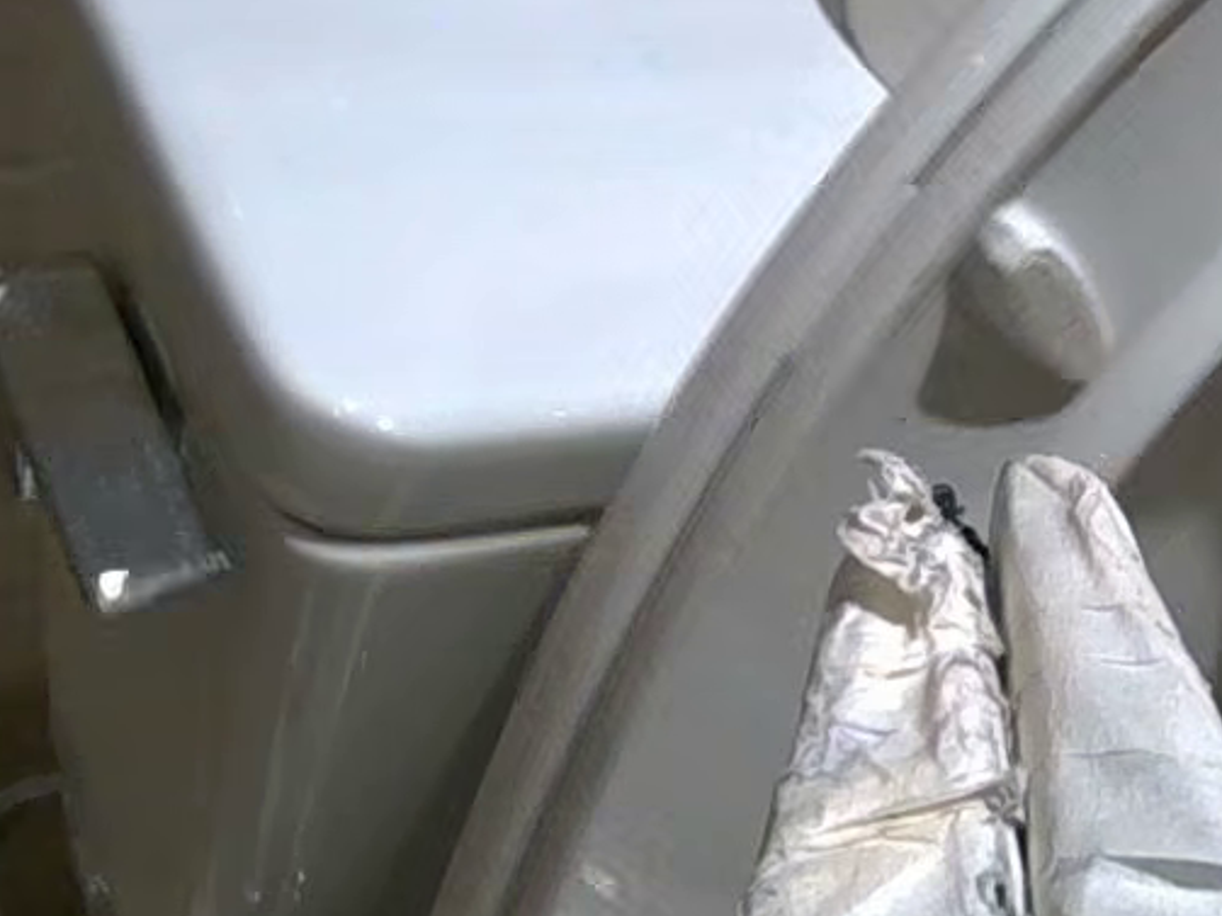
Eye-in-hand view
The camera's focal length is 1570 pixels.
how wide the flush lever is? Tell me briefly.
About 2.7 cm across.
please estimate depth for the tank
Tell me briefly.
Estimated at 29.9 cm.
Give the depth of the flush lever relative to the camera. Tell me briefly.
Roughly 29.4 cm.
